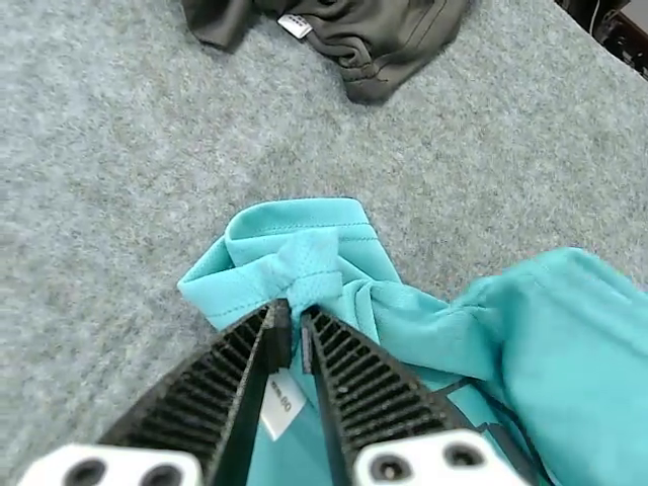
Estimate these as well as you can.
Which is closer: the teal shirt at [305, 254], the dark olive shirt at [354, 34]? The teal shirt.
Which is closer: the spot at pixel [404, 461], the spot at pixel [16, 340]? The spot at pixel [404, 461].
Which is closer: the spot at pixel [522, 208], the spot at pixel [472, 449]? The spot at pixel [472, 449].
